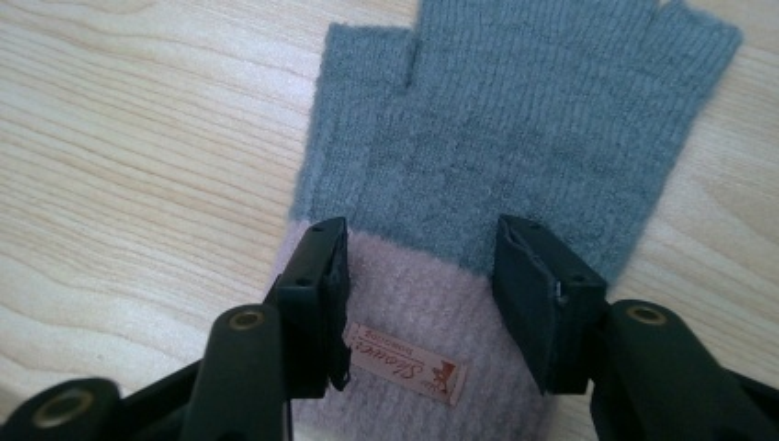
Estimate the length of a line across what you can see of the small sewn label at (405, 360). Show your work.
True size ≈ 1.2 cm
Edges: (397, 382), (411, 344)
Apparent size = sqrt((411 - 397)^2 + (382 - 344)^2) = 40 px
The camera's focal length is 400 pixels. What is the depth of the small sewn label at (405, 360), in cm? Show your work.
Distance from the camera = focal length * true size / apparent size = 400 * 1.2 / 40 = 12.0 cm
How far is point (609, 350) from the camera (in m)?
0.06
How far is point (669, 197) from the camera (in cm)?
11.7
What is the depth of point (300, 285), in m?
0.07
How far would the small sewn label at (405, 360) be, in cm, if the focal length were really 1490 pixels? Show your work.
Distance from the camera = focal length * true size / apparent size = 1490 * 1.2 / 40 = 44.7 cm
